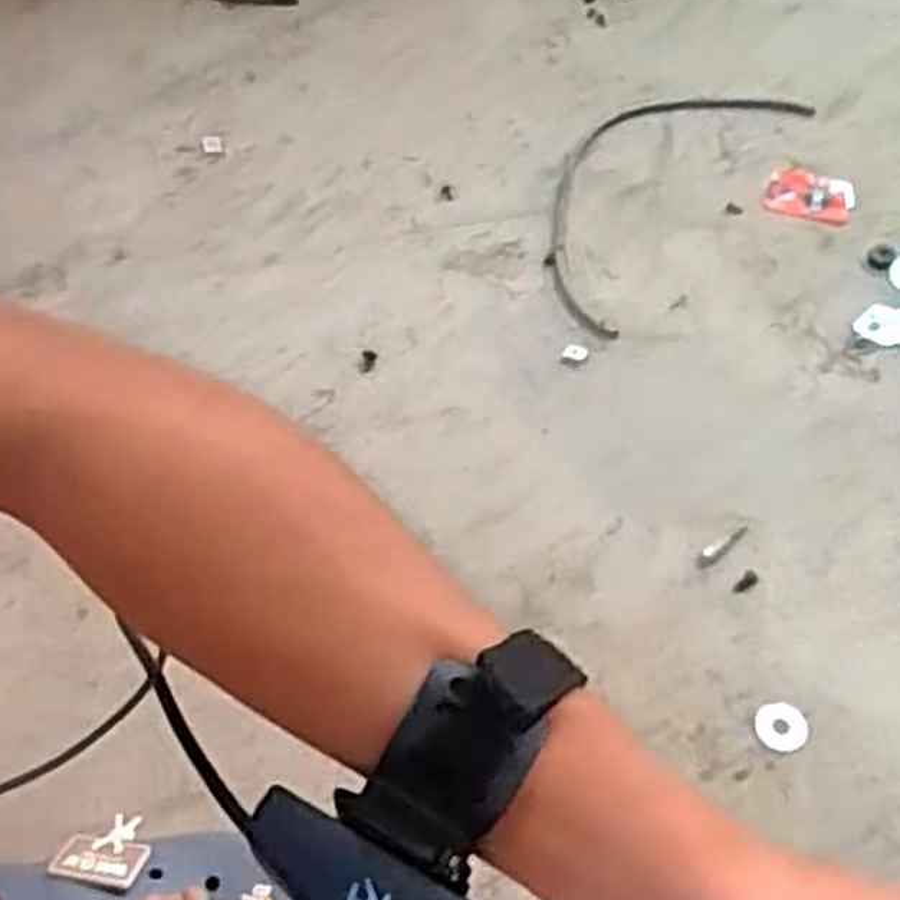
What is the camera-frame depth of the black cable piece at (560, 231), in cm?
92.6
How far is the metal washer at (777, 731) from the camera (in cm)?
63.1
